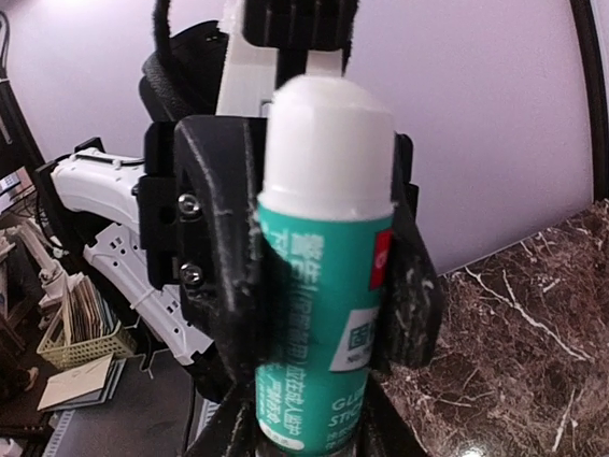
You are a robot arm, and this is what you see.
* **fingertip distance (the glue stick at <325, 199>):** 0.066 m
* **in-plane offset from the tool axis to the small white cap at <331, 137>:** right 0.004 m, up 0.073 m
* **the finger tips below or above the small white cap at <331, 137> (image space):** below
